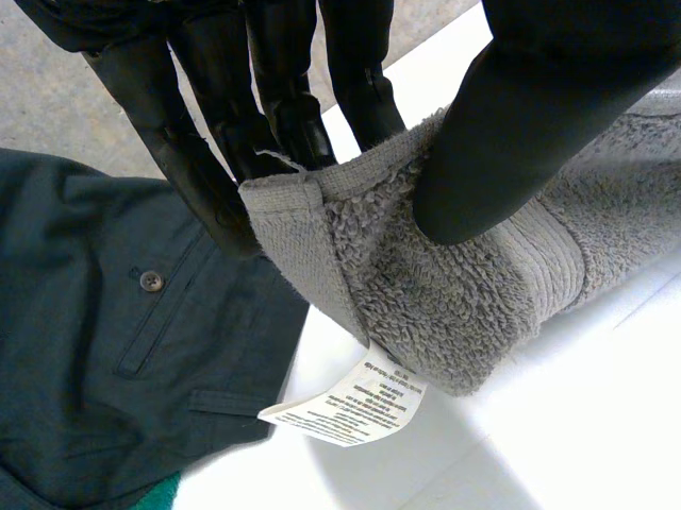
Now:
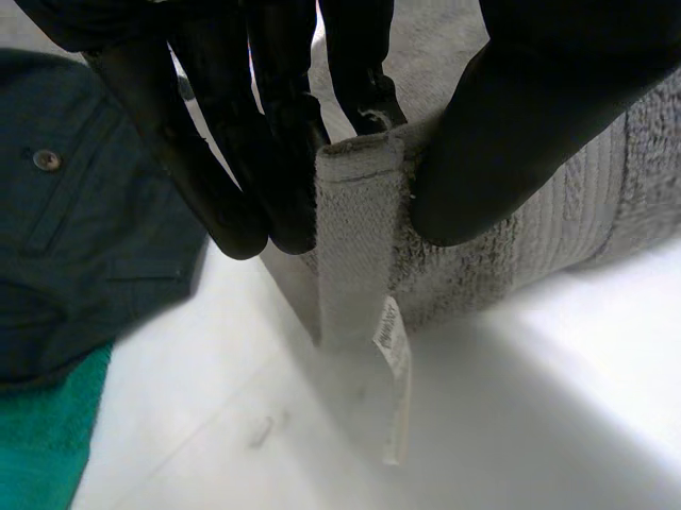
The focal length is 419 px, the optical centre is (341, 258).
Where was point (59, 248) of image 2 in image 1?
[148, 370]
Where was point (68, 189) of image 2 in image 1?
[165, 310]
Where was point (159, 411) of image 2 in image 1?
out of view
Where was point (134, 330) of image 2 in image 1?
[205, 463]
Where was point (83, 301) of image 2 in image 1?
[162, 429]
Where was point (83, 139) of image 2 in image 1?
[185, 261]
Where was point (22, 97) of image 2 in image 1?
[140, 220]
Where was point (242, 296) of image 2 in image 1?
[324, 452]
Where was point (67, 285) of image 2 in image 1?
[150, 411]
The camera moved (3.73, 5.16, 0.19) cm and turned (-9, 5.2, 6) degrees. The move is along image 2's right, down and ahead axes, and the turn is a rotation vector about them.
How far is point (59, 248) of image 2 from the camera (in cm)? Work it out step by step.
In image 1: (148, 370)
Lens distortion: small
Without the rotation = (148, 370) rotated by (9, -5.2, -6) degrees = (117, 327)
Disparity in y = 327 − 248 = 79 px
Pixels from centre = 327 − 258 = 69 px
Depth = (focal length × move down − pixels from centre × move ahead) / disparity = (419 × 5.16 − 69 × 0.19) / 79 = (2162.04 − 13.11) / 79 = 2148.93 / 79 = 27.2 cm
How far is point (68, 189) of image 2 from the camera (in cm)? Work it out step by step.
In image 1: (165, 310)
Lens distortion: small
Without the rotation = (165, 310) rotated by (9, -5.2, -6) degrees = (124, 266)
Disparity in y = 266 − 189 = 77 px
Pixels from centre = 266 − 258 = 8 px
Depth = (focal length × move down − pixels from centre × move ahead) / disparity = (419 × 5.16 − 8 × 0.19) / 77 = (2162.04 − 1.52) / 77 = 2160.52 / 77 = 28.1 cm
